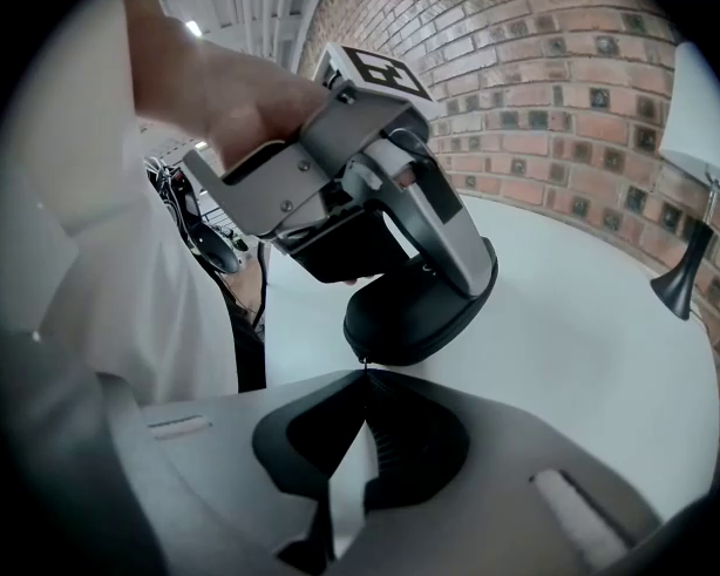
(1) How far is the point at column 498, row 370 from where the picture was taken in metres? Round it. Use a full sentence.
Solution: The distance from the camera to the point at column 498, row 370 comes out to 0.10 m.
(2) How far is the point at column 335, row 124 from where the picture was taken in metres? Round it. Use a full sentence.
Solution: The distance from the camera to the point at column 335, row 124 comes out to 0.08 m.
(3) How far is the point at column 307, row 354 from where the picture was taken in metres? Round it. Use a full sentence.
Solution: The distance from the camera to the point at column 307, row 354 comes out to 0.15 m.
(4) How far is the point at column 455, row 182 from where the picture was taken in metres? Round it. Use a full sentence.
Solution: The distance from the camera to the point at column 455, row 182 comes out to 0.50 m.
(5) How far is the point at column 392, row 161 from where the picture was taken in metres? Round it. Use a full sentence.
Solution: The distance from the camera to the point at column 392, row 161 comes out to 0.09 m.
(6) How far is the point at column 306, row 363 from where the picture was taken in metres? Round it. Use a full sentence.
Solution: The distance from the camera to the point at column 306, row 363 comes out to 0.14 m.
